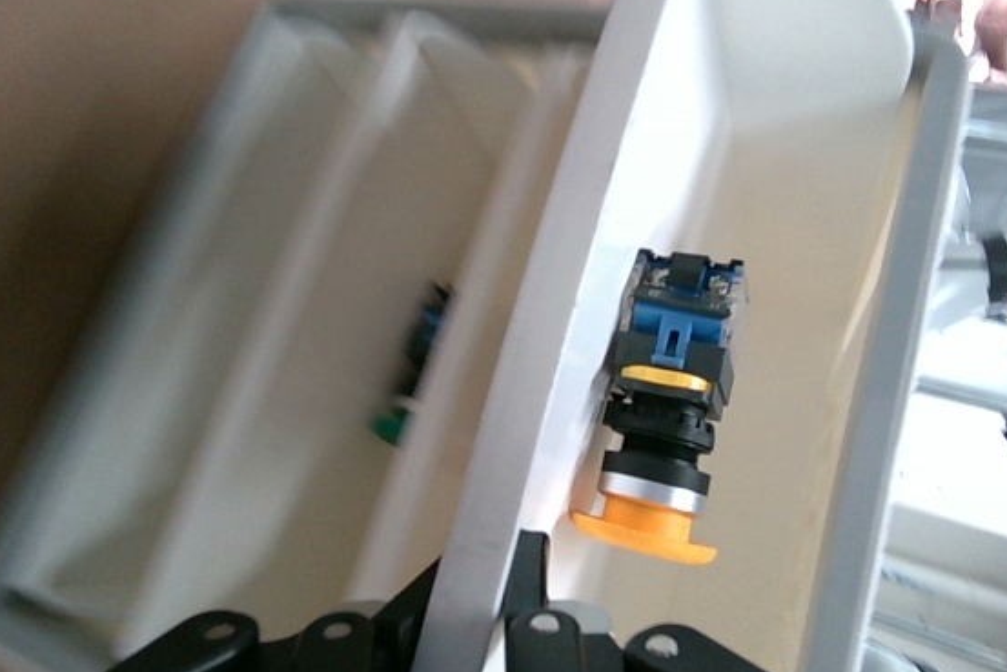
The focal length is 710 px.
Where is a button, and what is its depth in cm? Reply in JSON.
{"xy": [667, 408], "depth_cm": 18.4}
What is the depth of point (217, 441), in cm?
23.8
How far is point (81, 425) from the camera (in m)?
0.267
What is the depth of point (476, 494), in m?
0.124
